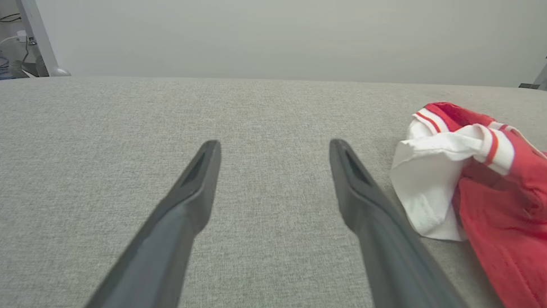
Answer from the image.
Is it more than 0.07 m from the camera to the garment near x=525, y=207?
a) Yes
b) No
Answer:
a)
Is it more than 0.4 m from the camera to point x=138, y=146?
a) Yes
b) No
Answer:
b)
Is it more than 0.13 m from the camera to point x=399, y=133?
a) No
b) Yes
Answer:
b)
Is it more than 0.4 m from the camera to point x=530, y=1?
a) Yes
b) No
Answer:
a)
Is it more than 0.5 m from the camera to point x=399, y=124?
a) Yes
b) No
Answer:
b)
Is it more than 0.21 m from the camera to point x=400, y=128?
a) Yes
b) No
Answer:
a)
